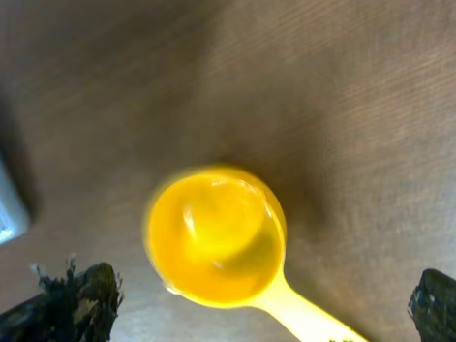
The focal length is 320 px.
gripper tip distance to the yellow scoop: 0.078 m
